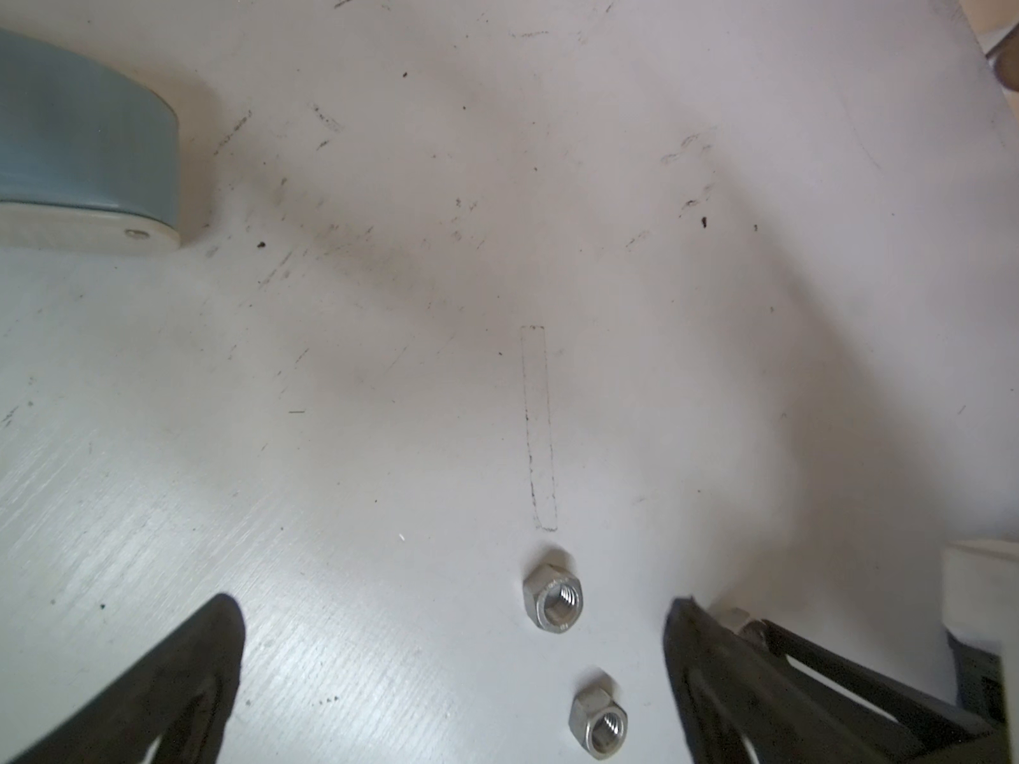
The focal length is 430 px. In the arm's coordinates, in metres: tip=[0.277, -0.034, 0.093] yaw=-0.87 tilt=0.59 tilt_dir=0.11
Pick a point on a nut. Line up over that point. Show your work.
Nut: at (551, 587)
Spot straight below the gripper: (376, 516)
Gap right in the image ≈ 0.075 m
Gap up in the image ≈ -0.033 m
Image right, in the arm's axes = (cos(yaw), sin(yaw)) = (cos(-0.87), sin(-0.87)) = (0.645, -0.764)
Image up, in the arm's axes = (-sin(yaw), cos(yaw)) = (0.764, 0.645)
Move = gap right × image right + gap up × image up = 0.075 × (0.645, -0.764) + (-0.033) × (0.764, 0.645) = (0.023, -0.079) m
Target = tip + move = (0.277, -0.034) + (0.023, -0.079) = (0.300, -0.113) m
Length of the move = √(0.023² + (-0.079)²) = 0.082 m
Already lined up (within 0.02 m)? 0.082 ≥ 0.02, so no
